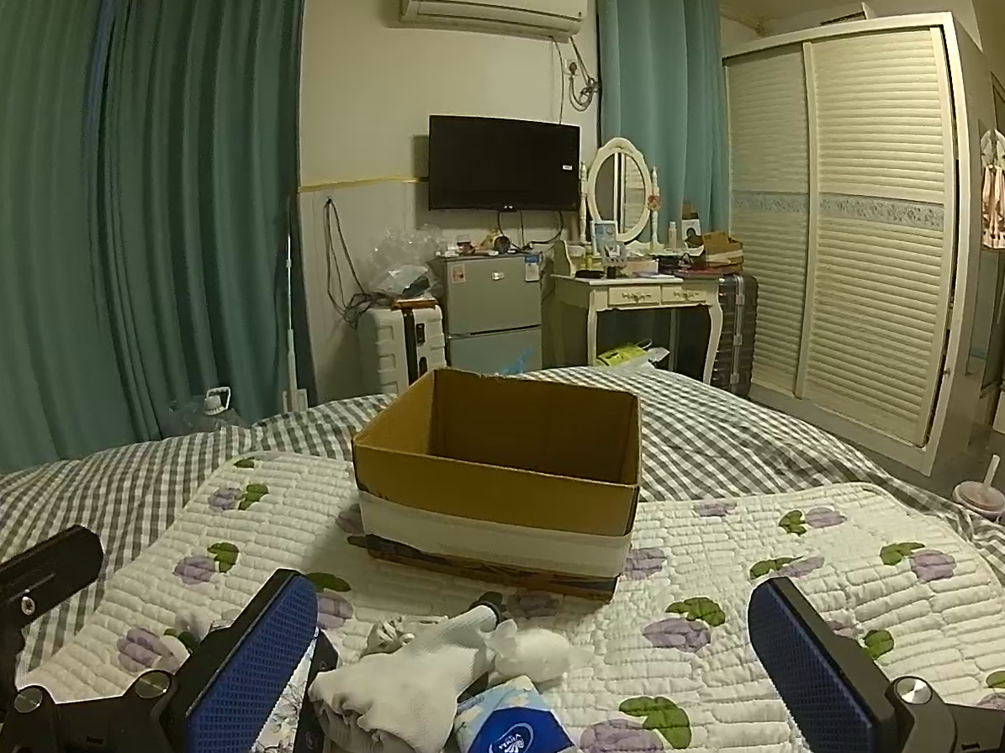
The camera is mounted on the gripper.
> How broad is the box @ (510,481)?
I'd estimate 8.3 inches.
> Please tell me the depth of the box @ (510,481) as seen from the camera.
It's about 14.3 inches away.
